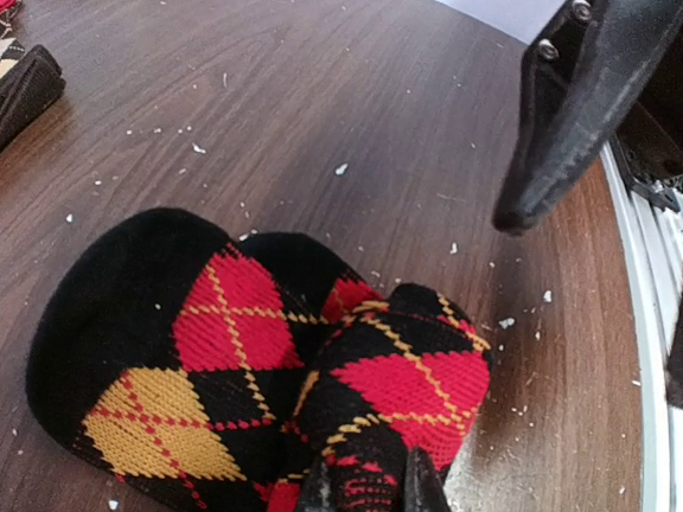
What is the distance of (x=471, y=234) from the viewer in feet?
0.598

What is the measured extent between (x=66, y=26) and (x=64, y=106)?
0.117 metres

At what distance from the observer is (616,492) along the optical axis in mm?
120

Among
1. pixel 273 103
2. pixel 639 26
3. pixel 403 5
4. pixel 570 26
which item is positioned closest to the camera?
pixel 639 26

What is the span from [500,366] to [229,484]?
109 mm

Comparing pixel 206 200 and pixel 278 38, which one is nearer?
pixel 206 200

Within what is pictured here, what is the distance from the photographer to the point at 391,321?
100 millimetres

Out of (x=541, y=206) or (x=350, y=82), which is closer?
(x=541, y=206)

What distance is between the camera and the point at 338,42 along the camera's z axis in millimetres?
267

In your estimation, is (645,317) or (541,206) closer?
(541,206)

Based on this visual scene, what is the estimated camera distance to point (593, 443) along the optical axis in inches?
5.19

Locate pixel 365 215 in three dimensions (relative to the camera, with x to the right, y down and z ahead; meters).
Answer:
(0.011, -0.018, 0.173)

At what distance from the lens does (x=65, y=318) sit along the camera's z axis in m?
0.079

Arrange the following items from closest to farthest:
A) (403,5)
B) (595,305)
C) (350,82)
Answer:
(595,305) → (350,82) → (403,5)

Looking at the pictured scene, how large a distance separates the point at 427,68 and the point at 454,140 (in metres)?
0.089

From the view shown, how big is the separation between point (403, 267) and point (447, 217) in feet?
0.134

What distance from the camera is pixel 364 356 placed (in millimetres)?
93

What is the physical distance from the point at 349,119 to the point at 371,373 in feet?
0.521

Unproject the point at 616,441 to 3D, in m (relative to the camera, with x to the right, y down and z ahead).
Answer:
(0.121, 0.083, 0.134)

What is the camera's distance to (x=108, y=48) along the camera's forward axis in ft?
0.685

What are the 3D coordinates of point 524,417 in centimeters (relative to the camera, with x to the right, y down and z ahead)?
(7.0, 6.3, 13.4)

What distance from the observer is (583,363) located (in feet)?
0.507

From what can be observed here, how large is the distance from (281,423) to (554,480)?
10.6 centimetres
